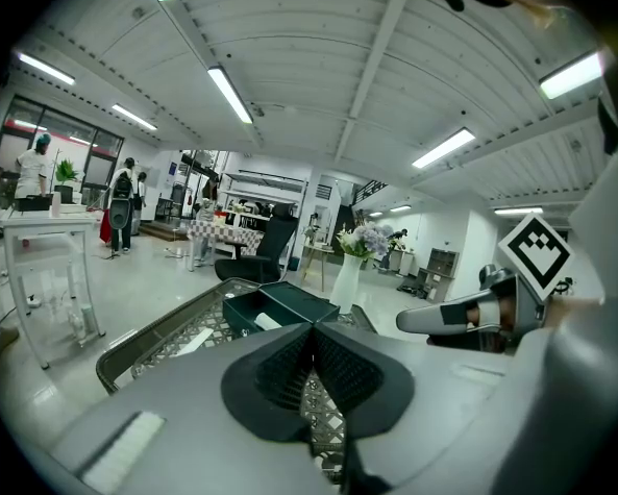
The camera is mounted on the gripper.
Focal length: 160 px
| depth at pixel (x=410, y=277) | 405 cm |
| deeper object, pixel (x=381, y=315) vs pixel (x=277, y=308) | Pixel (x=381, y=315) |
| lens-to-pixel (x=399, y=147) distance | 238 cm |
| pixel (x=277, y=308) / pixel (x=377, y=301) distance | 276 cm |
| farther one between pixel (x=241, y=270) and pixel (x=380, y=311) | Pixel (x=380, y=311) |
